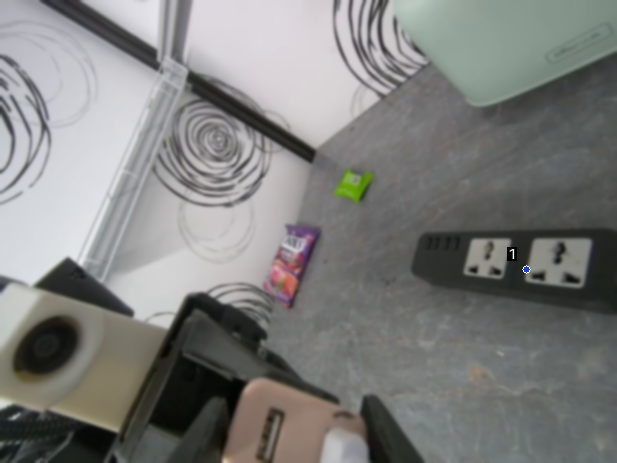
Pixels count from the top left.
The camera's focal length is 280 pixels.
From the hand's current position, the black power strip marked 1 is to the right.
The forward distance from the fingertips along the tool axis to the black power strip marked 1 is 13.1 cm.
